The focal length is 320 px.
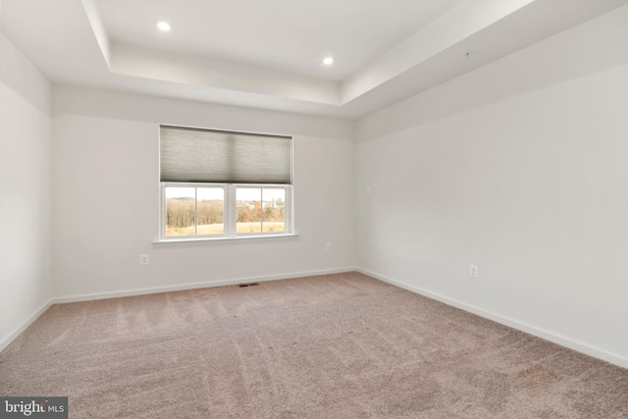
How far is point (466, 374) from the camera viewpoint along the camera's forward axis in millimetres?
2055

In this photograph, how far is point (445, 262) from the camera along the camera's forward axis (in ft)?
11.6

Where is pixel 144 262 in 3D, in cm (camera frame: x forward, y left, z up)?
(388, 209, -65)

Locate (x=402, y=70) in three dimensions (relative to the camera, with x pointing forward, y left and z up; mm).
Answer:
(3213, -905, 1421)

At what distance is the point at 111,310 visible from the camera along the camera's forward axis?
3.30 meters

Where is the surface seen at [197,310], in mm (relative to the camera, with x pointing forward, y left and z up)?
(3314, 1223, -1063)

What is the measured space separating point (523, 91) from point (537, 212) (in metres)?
1.05

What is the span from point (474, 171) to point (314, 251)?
2.54 metres

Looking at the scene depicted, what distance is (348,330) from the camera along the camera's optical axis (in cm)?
278

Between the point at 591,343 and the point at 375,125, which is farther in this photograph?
the point at 375,125

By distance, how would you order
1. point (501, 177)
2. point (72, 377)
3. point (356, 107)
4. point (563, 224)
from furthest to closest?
point (356, 107)
point (501, 177)
point (563, 224)
point (72, 377)

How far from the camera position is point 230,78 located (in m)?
3.67

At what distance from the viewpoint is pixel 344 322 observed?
2.96 metres

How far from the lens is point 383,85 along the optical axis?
3.60 meters

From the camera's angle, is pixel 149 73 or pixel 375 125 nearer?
pixel 149 73

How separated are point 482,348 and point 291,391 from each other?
59.7 inches

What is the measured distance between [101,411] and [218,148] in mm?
3224

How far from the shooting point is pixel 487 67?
3033 millimetres

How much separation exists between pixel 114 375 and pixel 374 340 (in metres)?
1.87

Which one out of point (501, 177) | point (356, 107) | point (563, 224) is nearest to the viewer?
point (563, 224)

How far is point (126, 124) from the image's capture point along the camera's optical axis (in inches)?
148

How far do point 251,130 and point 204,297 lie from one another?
229cm

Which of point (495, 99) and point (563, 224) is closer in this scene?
point (563, 224)
